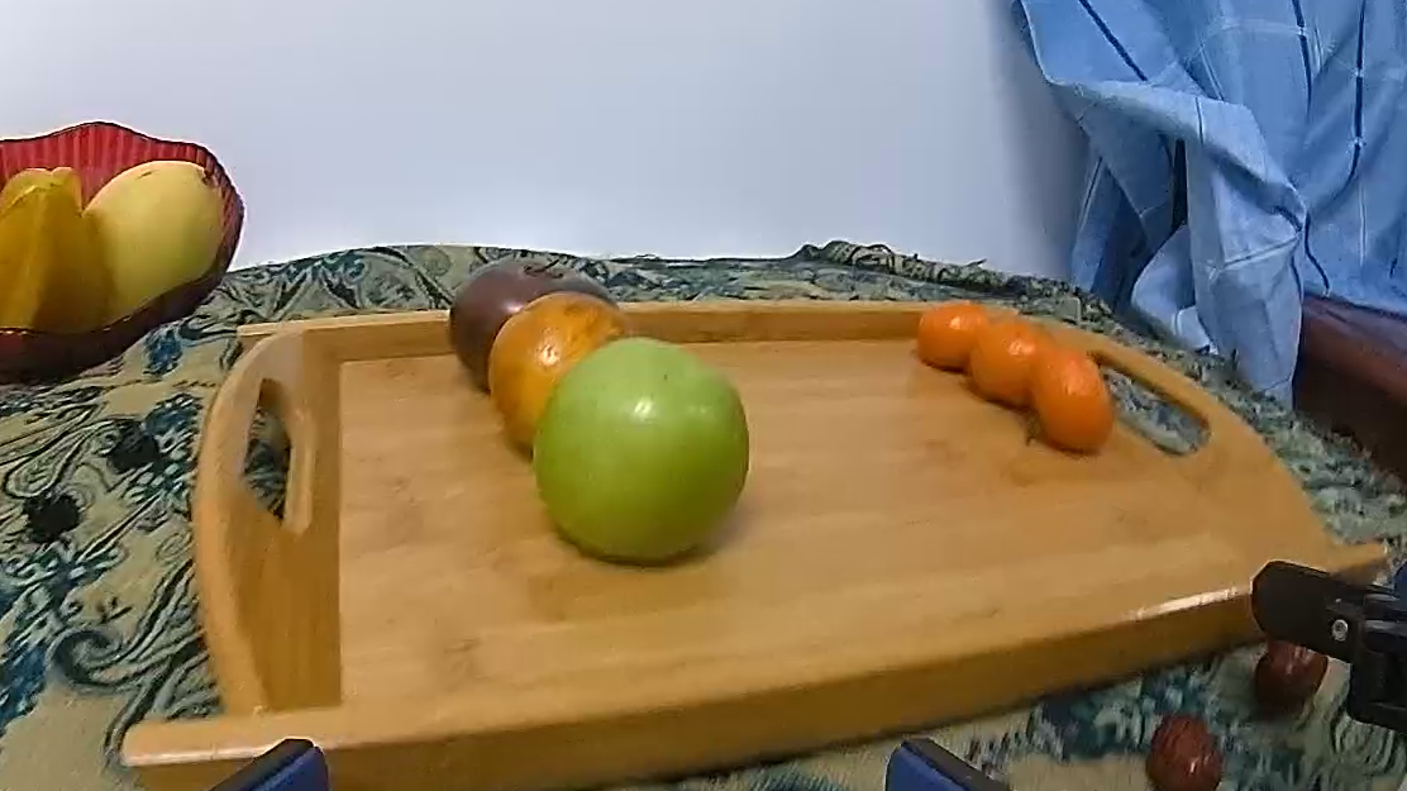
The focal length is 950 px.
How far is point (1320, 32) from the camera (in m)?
0.66
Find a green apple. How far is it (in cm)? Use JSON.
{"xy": [642, 449], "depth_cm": 23.8}
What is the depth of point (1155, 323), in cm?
70.3
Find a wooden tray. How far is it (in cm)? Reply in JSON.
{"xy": [909, 563], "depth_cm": 27.1}
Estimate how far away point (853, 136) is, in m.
0.76
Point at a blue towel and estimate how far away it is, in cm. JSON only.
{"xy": [1239, 20], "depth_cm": 58.8}
